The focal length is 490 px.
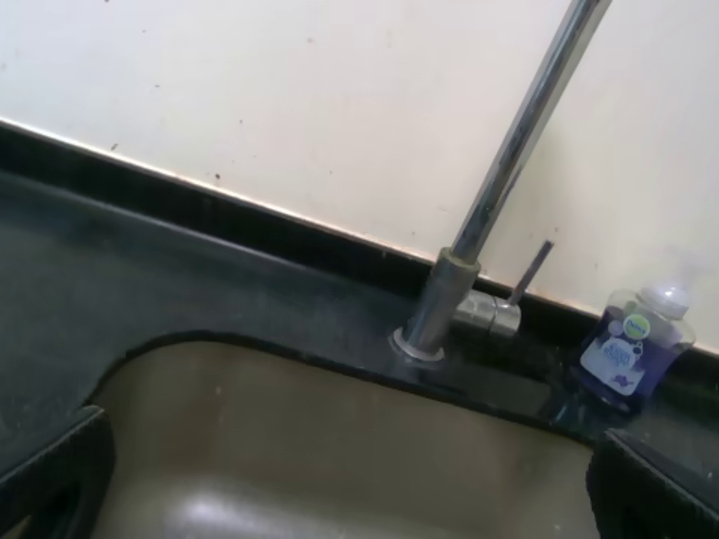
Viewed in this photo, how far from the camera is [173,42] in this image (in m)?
0.403

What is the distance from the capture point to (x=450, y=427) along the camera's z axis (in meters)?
0.351

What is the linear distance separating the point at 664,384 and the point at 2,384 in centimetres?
56.3

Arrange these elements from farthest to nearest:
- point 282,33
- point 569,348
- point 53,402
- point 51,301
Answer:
point 569,348 > point 282,33 > point 51,301 > point 53,402

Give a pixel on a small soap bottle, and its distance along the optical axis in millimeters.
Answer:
[634, 345], 426 millimeters

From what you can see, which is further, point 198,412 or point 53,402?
point 198,412

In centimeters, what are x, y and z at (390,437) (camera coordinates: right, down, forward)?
(2.1, 11.8, 34.2)

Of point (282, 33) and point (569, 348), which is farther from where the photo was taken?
point (569, 348)

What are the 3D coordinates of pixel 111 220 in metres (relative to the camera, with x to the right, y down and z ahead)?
(-0.216, -0.042, 0.422)

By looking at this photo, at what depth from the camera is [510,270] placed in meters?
0.495

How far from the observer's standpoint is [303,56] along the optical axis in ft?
1.338

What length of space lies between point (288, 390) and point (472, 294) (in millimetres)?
164

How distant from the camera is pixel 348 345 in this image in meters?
0.377

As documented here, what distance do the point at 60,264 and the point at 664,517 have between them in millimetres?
382

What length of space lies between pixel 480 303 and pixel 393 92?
19.3cm

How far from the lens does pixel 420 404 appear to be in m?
0.348

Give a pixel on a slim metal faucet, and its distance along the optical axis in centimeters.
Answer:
(504, 163), 34.4 centimeters

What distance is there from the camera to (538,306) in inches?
19.24

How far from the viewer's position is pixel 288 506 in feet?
1.080
